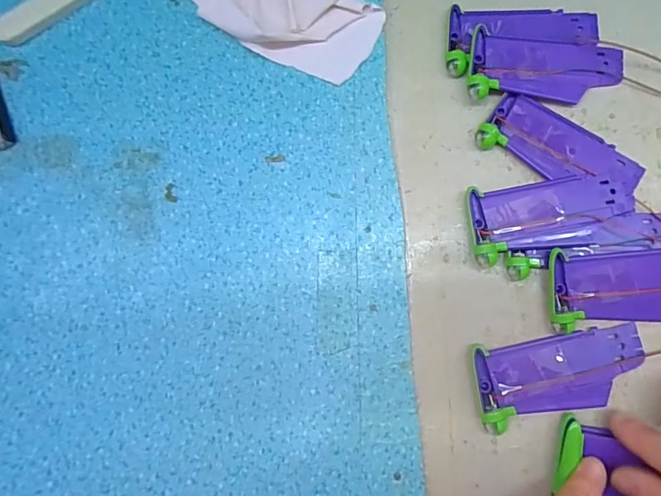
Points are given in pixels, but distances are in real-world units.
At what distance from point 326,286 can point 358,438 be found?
0.082 metres

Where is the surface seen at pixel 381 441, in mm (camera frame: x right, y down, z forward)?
(29, 102, 258)

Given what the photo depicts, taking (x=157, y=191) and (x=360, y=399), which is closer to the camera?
(x=360, y=399)

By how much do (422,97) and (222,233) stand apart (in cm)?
14.4

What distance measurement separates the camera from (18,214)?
312 mm

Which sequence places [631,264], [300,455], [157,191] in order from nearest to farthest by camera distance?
[631,264] → [300,455] → [157,191]

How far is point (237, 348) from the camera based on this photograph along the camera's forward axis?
0.280 meters

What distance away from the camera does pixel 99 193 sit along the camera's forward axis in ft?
0.999

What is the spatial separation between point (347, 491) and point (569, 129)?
0.232 meters

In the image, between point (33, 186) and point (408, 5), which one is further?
point (33, 186)

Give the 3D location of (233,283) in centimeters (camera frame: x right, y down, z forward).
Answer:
(-5.3, 1.9, 28.4)

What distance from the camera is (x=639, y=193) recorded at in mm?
240

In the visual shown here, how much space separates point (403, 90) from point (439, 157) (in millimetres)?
47

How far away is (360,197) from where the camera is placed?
27.2 cm

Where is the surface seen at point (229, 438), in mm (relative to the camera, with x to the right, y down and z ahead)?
(-52, 102, 276)

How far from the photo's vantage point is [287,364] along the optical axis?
27.4 cm

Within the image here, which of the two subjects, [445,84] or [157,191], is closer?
[445,84]

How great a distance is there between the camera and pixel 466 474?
9.81 inches

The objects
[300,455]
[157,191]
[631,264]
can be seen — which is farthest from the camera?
[157,191]

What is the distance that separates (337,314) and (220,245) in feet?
0.264

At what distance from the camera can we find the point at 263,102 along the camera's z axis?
28.9cm

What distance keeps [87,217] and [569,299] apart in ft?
0.928

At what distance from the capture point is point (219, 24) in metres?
0.289
